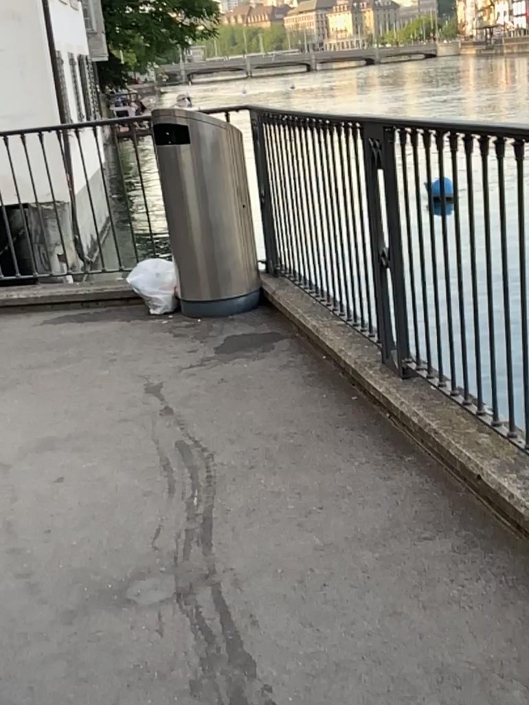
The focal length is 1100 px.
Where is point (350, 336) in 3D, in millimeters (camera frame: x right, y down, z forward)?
(381, -73, 4861)

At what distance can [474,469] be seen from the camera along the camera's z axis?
347 cm

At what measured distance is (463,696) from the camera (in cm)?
238

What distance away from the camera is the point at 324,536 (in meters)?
3.26

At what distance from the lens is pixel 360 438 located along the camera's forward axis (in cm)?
408

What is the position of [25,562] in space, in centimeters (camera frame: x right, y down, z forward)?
(-72, 64, 334)

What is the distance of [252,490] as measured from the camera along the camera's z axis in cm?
367

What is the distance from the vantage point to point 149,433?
14.4 feet

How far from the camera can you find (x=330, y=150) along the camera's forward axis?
15.7 ft

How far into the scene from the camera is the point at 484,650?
8.36 feet

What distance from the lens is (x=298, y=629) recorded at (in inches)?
108
